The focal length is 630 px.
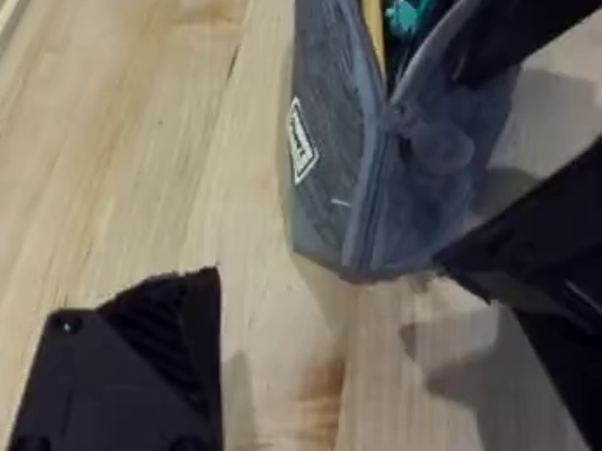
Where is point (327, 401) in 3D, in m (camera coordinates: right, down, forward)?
(0.011, 0.078, 0.284)

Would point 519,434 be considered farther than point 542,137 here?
No

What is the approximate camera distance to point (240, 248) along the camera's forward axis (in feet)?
1.062

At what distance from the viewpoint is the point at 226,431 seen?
27.9 centimetres

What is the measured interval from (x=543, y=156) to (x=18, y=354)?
0.284m

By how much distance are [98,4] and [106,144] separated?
0.122 metres

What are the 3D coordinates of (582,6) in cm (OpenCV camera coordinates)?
(10.1, -7.9, 24.5)

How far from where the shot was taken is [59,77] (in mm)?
392

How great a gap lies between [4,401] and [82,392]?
0.192 meters

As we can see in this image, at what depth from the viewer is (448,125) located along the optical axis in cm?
26.8

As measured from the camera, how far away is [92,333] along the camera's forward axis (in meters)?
0.148

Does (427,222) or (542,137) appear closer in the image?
(427,222)

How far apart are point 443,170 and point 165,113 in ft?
0.575

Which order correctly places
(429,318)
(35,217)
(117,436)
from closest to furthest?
(117,436) < (429,318) < (35,217)

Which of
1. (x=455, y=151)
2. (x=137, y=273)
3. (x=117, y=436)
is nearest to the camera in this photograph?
(x=117, y=436)

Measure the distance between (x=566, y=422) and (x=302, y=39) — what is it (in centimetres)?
19.9

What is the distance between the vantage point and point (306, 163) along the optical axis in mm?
297

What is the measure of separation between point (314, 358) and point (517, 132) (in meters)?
0.160

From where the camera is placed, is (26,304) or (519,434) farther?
(26,304)

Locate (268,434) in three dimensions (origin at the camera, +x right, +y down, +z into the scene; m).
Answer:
(-0.015, 0.093, 0.278)

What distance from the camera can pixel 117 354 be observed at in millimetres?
144

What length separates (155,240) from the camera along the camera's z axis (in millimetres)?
330

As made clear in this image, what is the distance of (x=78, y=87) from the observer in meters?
0.387
